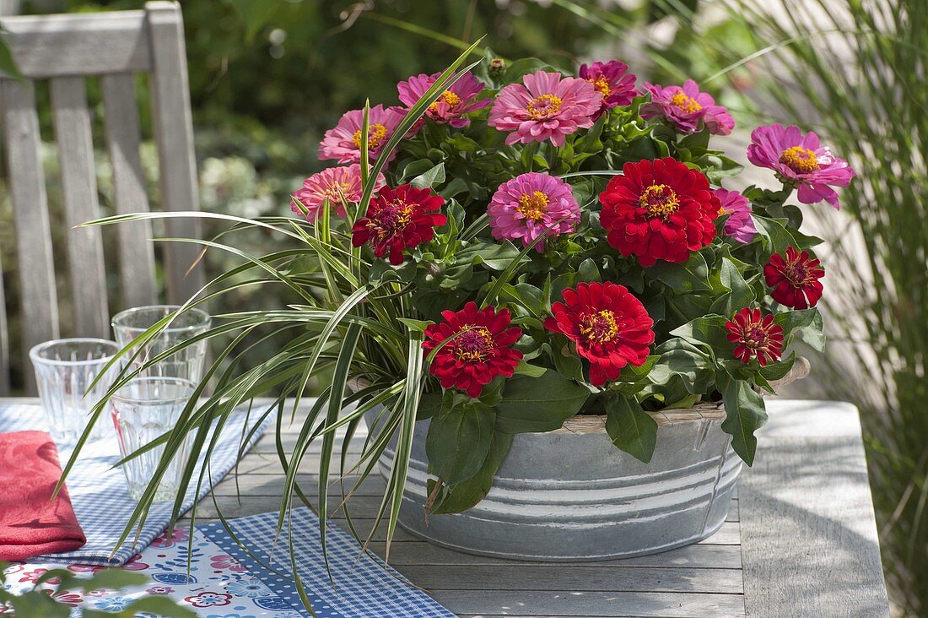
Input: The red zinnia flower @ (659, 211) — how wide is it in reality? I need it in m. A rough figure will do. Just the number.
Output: 0.1
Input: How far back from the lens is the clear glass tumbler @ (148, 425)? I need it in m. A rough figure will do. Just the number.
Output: 1.5
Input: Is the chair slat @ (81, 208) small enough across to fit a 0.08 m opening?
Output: Yes
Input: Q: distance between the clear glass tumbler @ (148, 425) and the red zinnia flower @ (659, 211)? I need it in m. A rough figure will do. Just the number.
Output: 0.5
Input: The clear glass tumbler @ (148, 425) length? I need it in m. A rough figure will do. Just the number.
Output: 0.1
